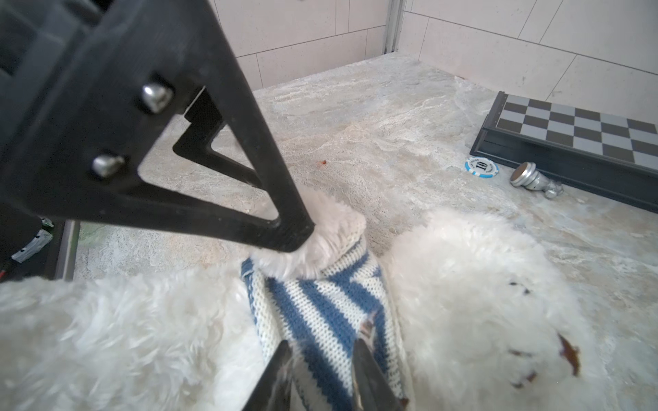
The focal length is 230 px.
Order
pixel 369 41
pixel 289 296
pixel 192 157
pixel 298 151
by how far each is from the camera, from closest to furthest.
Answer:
1. pixel 289 296
2. pixel 192 157
3. pixel 298 151
4. pixel 369 41

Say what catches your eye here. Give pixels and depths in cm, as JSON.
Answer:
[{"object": "shirt", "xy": [320, 306], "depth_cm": 10.8}, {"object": "poker chip", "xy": [480, 167], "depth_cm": 31.7}]

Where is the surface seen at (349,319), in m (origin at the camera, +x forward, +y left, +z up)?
(0.103, -0.014, -0.041)

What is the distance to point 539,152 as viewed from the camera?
0.295 meters

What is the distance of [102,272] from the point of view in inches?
9.66

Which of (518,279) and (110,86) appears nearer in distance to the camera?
(110,86)

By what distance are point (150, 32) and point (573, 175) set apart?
0.428 meters

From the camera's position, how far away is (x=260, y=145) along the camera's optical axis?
0.073 m

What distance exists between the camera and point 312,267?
116mm

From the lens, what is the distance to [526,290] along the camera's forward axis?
11.1 cm

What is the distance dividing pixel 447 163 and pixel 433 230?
228 millimetres

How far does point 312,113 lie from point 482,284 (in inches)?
15.69

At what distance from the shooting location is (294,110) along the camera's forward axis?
0.442 m

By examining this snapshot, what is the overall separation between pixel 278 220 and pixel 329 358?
0.187 ft

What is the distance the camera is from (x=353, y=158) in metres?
0.346

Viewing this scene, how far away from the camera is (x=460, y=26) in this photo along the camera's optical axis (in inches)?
19.73

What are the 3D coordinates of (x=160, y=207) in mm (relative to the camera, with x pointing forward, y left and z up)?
(69, 47, 4)

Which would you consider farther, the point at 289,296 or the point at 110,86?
the point at 289,296
